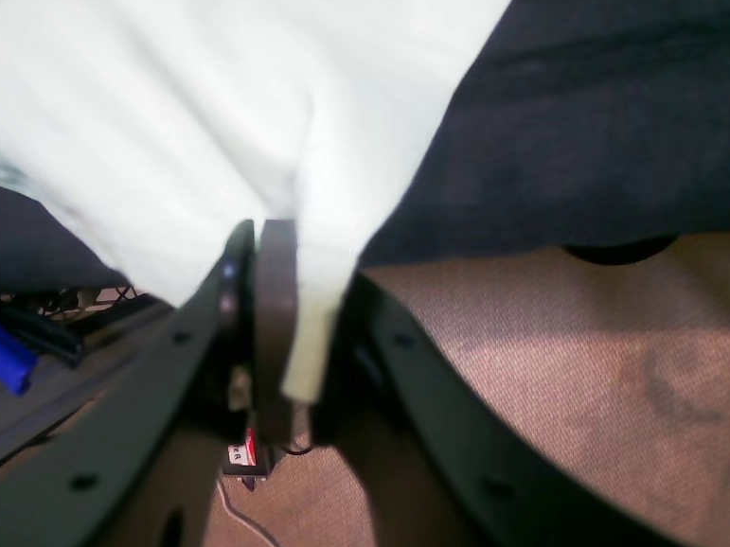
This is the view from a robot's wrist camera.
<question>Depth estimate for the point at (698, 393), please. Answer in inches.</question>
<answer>I'd say 37.7 inches.</answer>
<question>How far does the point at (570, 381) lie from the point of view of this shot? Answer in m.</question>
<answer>Close to 0.963 metres.</answer>
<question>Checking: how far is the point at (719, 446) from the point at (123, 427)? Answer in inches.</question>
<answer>Just about 45.0 inches.</answer>
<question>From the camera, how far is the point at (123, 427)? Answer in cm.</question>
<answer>Its depth is about 6.1 centimetres.</answer>
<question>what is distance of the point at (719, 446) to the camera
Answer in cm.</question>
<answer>The depth is 97.1 centimetres.</answer>
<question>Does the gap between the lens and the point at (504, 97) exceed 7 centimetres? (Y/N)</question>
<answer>Y</answer>
